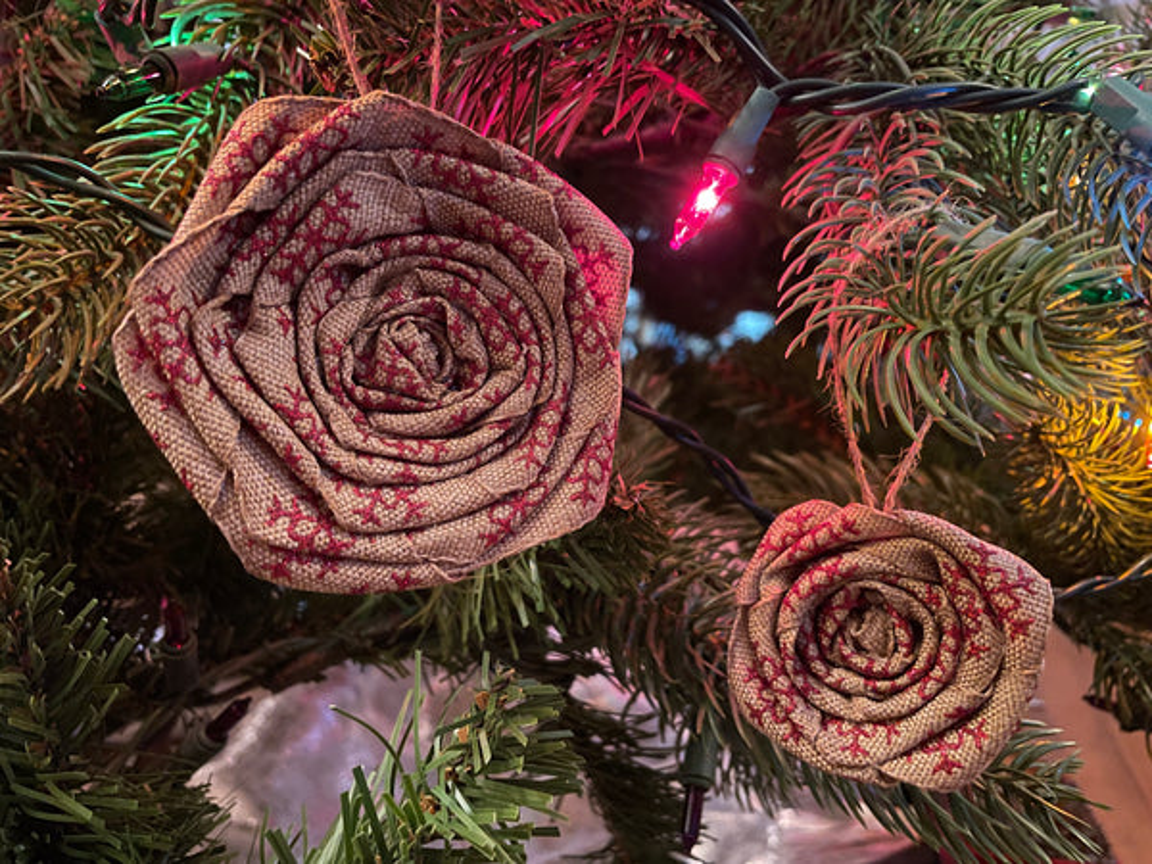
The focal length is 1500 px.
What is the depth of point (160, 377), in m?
0.27
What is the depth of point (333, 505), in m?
0.27
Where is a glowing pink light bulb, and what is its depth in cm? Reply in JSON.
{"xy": [703, 202], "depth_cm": 28.9}
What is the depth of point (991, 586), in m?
0.29
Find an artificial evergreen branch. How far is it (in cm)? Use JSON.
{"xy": [945, 290], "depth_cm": 27.0}
